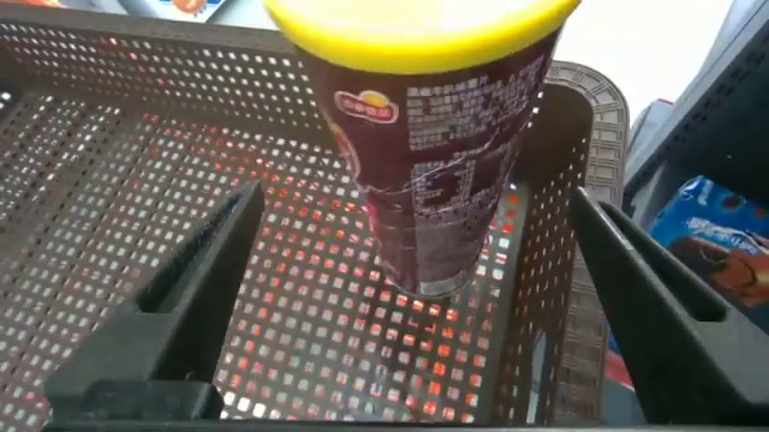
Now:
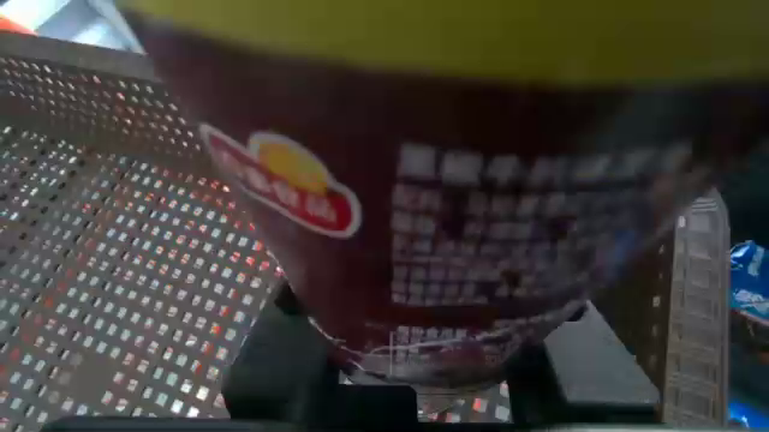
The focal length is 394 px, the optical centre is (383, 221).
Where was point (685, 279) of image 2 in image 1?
[597, 155]
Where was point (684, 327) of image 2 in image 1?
[598, 189]
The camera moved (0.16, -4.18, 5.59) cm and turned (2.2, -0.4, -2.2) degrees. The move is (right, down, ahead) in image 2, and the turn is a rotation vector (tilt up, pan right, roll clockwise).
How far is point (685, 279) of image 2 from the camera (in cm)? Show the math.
In image 1: (597, 155)
Lens distortion: small
Corrected for the turn = (597, 155) rotated by (-2.2, 0.4, 2.2) degrees = (602, 179)
Disparity in y = 179 - 279 = -100 px
Pixels from centre = 179 - 221 = -42 px
Depth = (focal length · move down - pixels from centre · move ahead) / disparity = (394 · (-4.18) - (-42) · 5.59) / (-100) = (-1646.92 - (-234.78)) / (-100) = -1412.14 / (-100) = 14.1 cm
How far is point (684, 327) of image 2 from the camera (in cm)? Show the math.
In image 1: (598, 189)
Lens distortion: small
Corrected for the turn = (598, 189) rotated by (-2.2, 0.4, 2.2) degrees = (602, 212)
Disparity in y = 212 - 327 = -115 px
Pixels from centre = 212 - 221 = -9 px
Depth = (focal length · move down - pixels from centre · move ahead) / disparity = (394 · (-4.18) - (-9) · 5.59) / (-115) = (-1646.92 - (-50.31)) / (-115) = -1596.61 / (-115) = 13.9 cm
